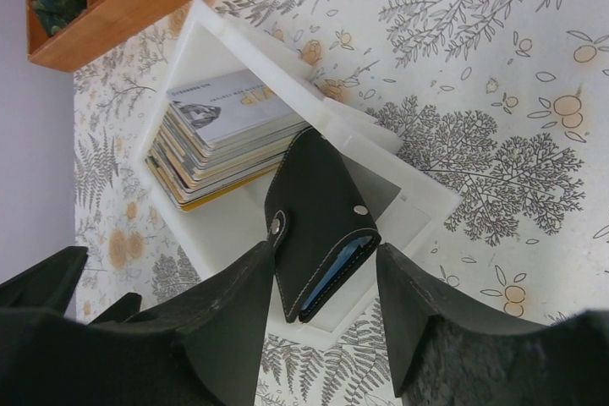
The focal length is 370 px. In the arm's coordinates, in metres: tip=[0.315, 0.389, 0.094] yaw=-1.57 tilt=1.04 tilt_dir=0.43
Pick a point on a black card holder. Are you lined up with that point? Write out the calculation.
Black card holder: pixel (324, 236)
Where the gripper would land if lowered vertically: (360, 247)
Error right in the picture ≈ -0.021 m
Error up in the picture ≈ 0.004 m
Picture right, in the arm's axes = (cos(yaw), sin(yaw)) = (cos(-1.57), sin(-1.57)) = (0.001, -1.000)
Picture up, in the arm's axes = (-sin(yaw), cos(yaw)) = (1.000, 0.001)
Move = error right × picture right + error up × picture up = -0.021 × (0.001, -1.000) + 0.004 × (1.000, 0.001) = (0.004, 0.021) m
Goal = tip + move = (0.315, 0.389) + (0.004, 0.021) = (0.319, 0.410) m
Length of the move = √(0.004² + 0.021²) = 0.021 m
Lined up (within 0.02 m)? 0.021 ≥ 0.02, so no
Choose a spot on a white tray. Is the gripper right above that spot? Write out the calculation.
White tray: pixel (237, 232)
Where the gripper would land if lowered vertically: (360, 247)
Error right in the picture ≈ -0.102 m
Error up in the picture ≈ 0.004 m
Picture right, in the arm's axes = (cos(yaw), sin(yaw)) = (cos(-1.57), sin(-1.57)) = (0.001, -1.000)
Picture up, in the arm's axes = (-sin(yaw), cos(yaw)) = (1.000, 0.001)
Move = error right × picture right + error up × picture up = -0.102 × (0.001, -1.000) + 0.004 × (1.000, 0.001) = (0.004, 0.102) m
Goal = tip + move = (0.315, 0.389) + (0.004, 0.102) = (0.319, 0.491) m
Length of the move = √(0.004² + 0.102²) = 0.102 m
Lined up (within 0.02 m)? 0.102 ≥ 0.02, so no
